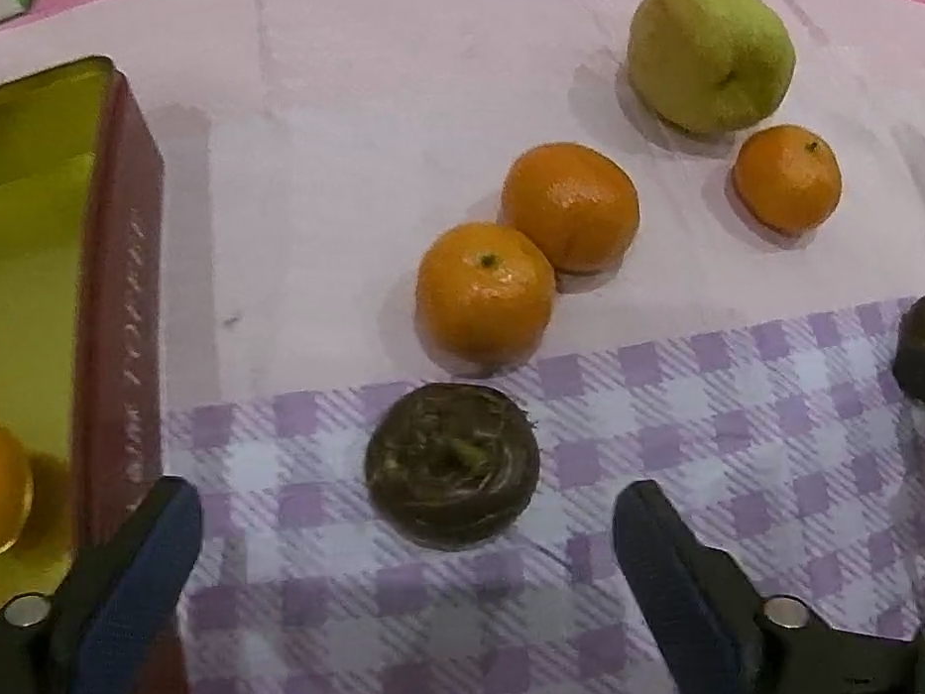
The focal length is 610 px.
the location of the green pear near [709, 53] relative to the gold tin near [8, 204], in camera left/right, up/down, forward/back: 26.8 cm to the right, 4.3 cm up and 3.7 cm back
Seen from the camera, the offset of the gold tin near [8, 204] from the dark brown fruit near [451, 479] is 17.5 cm to the left, 8.5 cm up and 7.1 cm forward.
